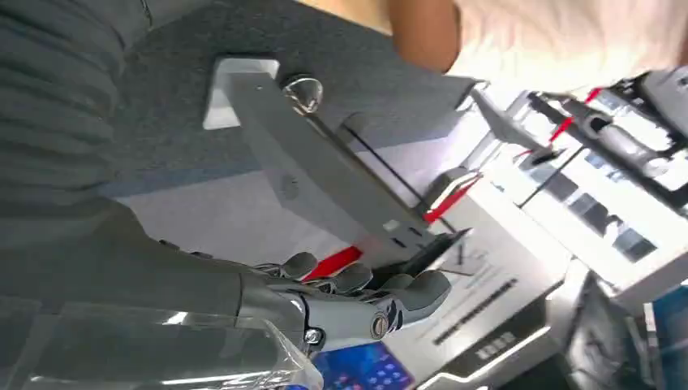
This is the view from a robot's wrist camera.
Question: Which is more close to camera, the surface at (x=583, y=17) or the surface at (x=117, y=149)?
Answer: The surface at (x=583, y=17)

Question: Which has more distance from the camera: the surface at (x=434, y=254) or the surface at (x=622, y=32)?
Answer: The surface at (x=434, y=254)

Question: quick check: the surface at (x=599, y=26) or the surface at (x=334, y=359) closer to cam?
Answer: The surface at (x=599, y=26)

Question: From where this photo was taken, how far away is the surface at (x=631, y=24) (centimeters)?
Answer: 54.5 centimetres

